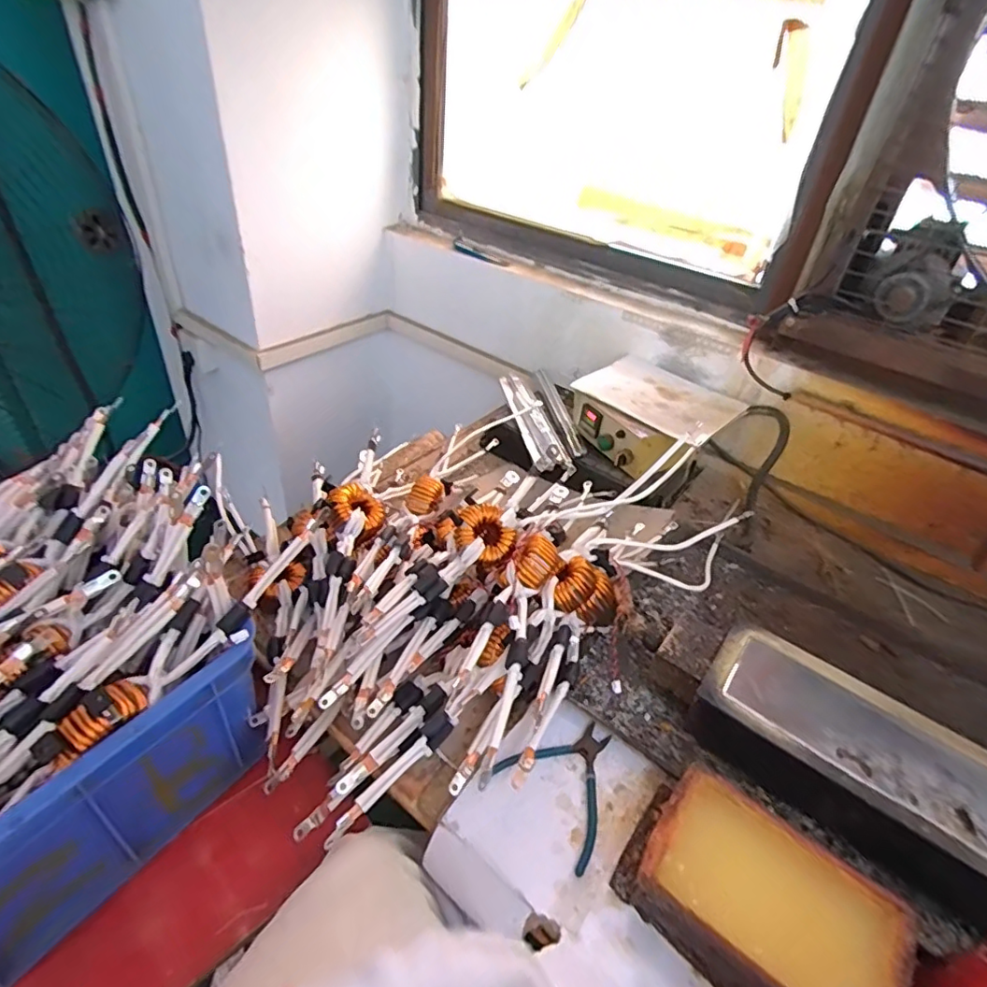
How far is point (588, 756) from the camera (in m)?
0.588
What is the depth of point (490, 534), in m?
0.702
